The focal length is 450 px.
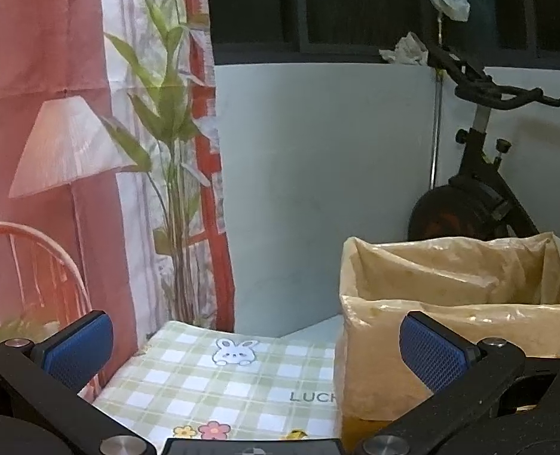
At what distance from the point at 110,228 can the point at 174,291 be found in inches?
9.41

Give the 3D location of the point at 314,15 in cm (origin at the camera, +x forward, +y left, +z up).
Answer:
(154.6, -13.5, 79.1)

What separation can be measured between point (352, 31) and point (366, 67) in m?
0.21

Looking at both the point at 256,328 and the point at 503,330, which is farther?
the point at 256,328

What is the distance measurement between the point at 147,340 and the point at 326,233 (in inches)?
36.96

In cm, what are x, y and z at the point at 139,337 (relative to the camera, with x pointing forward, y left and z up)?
(75.1, 24.7, -19.7)

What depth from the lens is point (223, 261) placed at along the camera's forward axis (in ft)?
3.40

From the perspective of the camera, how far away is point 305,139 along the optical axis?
147.6 centimetres

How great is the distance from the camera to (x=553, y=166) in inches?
55.09

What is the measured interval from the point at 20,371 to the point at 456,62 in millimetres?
1574

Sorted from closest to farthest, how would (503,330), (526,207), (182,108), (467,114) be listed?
(503,330), (182,108), (526,207), (467,114)

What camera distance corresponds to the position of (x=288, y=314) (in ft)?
5.25

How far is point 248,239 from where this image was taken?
1.43 meters

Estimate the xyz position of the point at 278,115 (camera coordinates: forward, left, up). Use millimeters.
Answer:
(1397, 2, 356)

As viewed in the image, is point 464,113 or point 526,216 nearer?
point 526,216

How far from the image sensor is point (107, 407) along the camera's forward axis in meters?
0.56

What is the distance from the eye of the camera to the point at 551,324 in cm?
35.2

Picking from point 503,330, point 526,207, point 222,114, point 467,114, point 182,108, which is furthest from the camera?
point 467,114

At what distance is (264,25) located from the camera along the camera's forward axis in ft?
4.87

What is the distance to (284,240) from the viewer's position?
1.51m

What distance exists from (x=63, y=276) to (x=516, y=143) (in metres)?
1.58

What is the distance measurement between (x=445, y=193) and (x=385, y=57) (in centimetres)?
60.0
